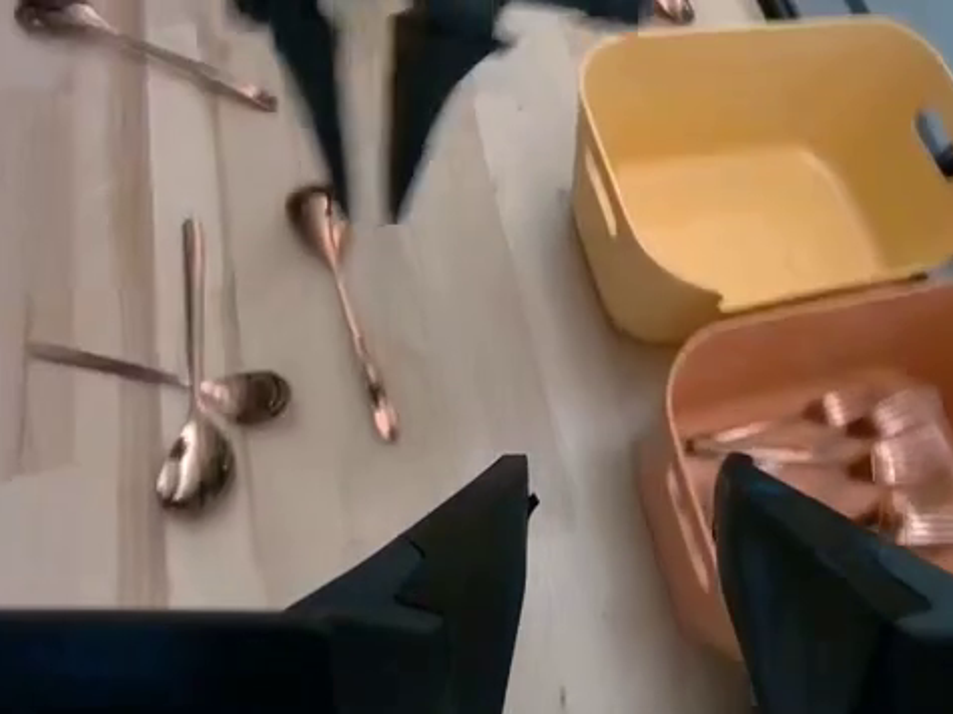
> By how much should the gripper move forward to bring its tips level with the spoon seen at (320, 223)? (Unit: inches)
14.3
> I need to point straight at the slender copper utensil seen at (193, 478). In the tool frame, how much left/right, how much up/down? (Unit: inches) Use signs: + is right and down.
(-8.9, 5.4)
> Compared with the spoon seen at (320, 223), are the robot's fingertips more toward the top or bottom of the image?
bottom
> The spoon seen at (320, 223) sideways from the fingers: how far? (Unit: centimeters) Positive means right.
-18.1
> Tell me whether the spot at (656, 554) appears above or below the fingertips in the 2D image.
below
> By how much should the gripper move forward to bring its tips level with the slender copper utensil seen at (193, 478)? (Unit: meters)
0.231
